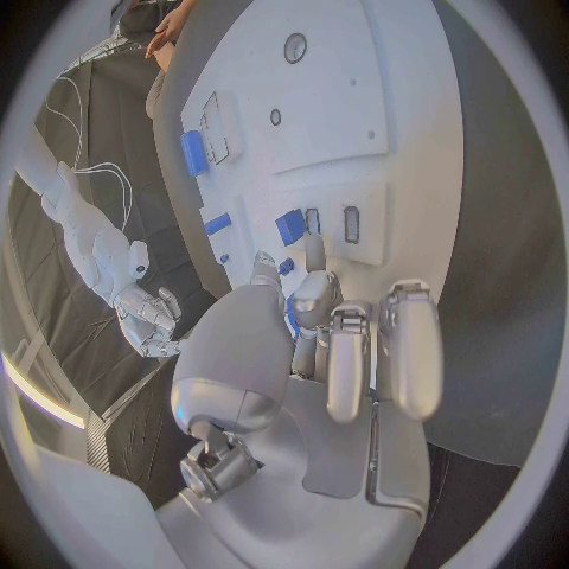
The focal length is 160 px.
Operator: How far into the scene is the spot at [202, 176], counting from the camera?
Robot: 0.247 m.
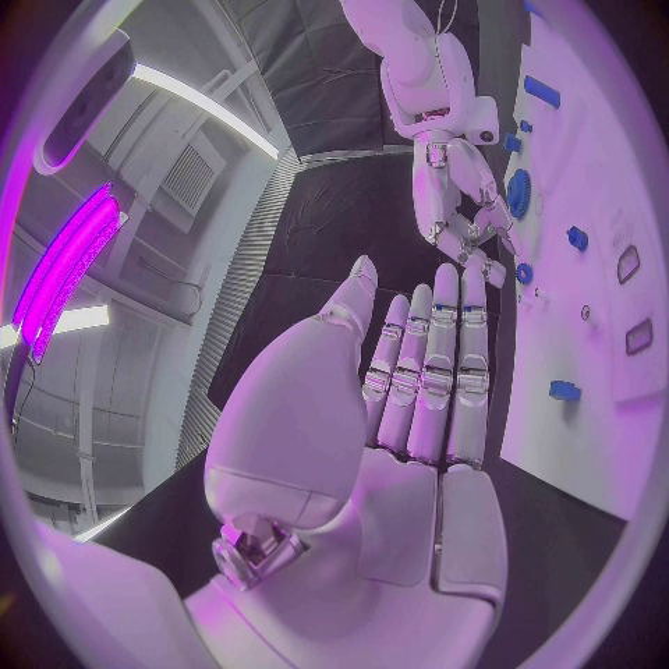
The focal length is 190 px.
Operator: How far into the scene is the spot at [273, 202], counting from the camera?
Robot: 1.343 m.
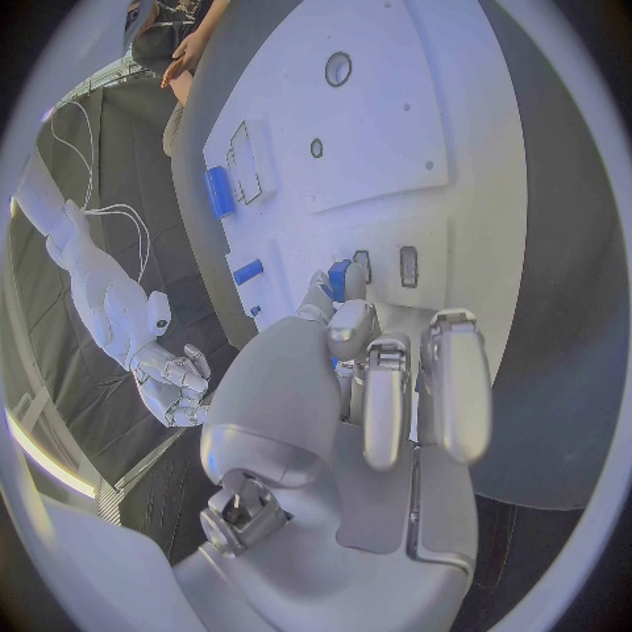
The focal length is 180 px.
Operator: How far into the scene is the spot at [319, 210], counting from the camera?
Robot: 0.137 m.
